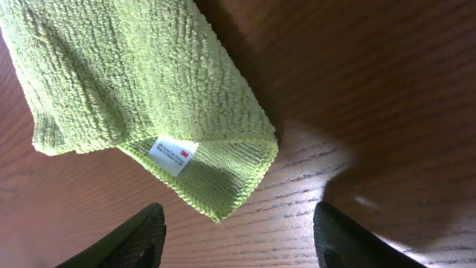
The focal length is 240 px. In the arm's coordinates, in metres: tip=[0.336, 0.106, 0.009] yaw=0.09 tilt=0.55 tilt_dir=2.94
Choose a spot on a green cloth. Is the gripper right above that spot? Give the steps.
Green cloth: pixel (131, 78)
Spot straight below the gripper: (258, 197)
Gap right in the image ≈ -0.051 m
Gap up in the image ≈ 0.053 m
Image right, in the arm's axes = (cos(yaw), sin(yaw)) = (cos(0.09), sin(0.09)) = (0.996, 0.090)
Image up, in the arm's axes = (-sin(yaw), cos(yaw)) = (-0.090, 0.996)
Move = gap right × image right + gap up × image up = -0.051 × (0.996, 0.090) + 0.053 × (-0.090, 0.996) = (-0.056, 0.048) m
Goal = tip + move = (0.336, 0.106) + (-0.056, 0.048) = (0.280, 0.154) m
Distance to move = √((-0.056)² + 0.048²) = 0.074 m
Lined up (within 0.02 m)? 0.074 ≥ 0.02, so no
